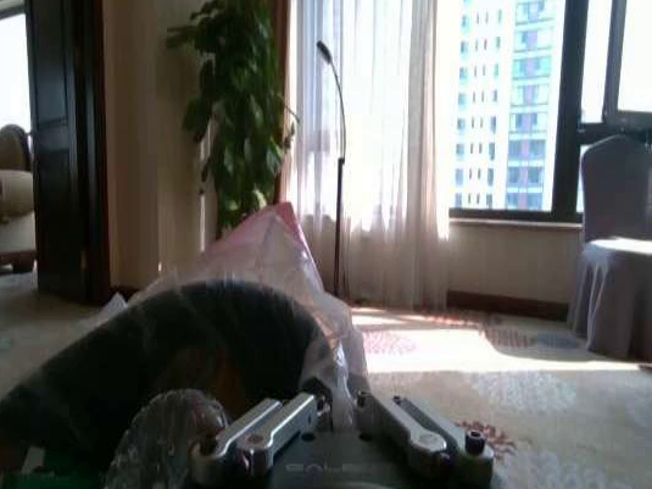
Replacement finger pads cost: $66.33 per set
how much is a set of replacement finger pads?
$66.33

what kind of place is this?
Indoor room with patterned carpet

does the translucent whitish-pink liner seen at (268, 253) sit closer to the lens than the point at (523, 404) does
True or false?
True

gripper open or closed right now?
Looks open

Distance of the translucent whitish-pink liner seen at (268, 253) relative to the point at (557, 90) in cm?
301 centimeters

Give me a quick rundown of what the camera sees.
A metal gripper is at the bottom of the frame, next to a dark rounded object and some clear plastic with a pink edge. Behind that is a bright room with a leafy plant, a thin floor lamp, sheer curtains and a fabric-covered chair. A tall building shows through the window.

